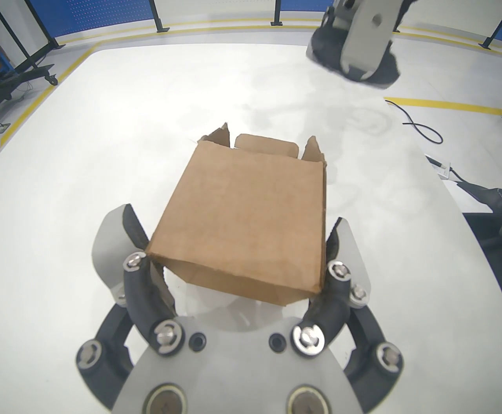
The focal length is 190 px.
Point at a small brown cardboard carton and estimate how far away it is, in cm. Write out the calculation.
Location: (241, 226)
Endpoints: (168, 202), (325, 225)
Apparent size = sqrt((325 - 168)^2 + (225 - 202)^2) = 159 px
True size ≈ 8.2 cm
Depth = focal length * true size / apparent size = 190 * 8.2 / 159 = 9.8 cm
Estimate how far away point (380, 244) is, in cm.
17.3
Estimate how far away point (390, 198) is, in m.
0.199
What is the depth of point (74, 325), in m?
0.135
